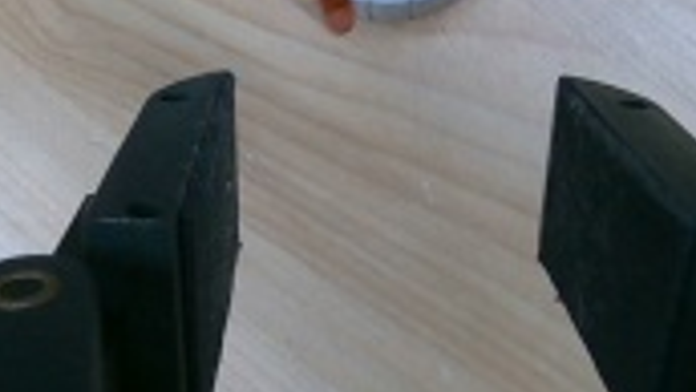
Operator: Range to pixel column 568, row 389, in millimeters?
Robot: Roughly 214 millimeters from the viewpoint.
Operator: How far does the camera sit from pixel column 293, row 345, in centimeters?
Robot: Around 21.8 centimeters.
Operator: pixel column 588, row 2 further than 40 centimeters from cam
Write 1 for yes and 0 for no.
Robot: 0
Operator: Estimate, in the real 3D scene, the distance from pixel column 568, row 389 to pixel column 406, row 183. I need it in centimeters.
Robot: 6.2 centimeters or so.
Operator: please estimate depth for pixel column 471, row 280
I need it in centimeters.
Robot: Maybe 21.7 centimeters.
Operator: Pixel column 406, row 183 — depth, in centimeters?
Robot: The depth is 21.9 centimeters.
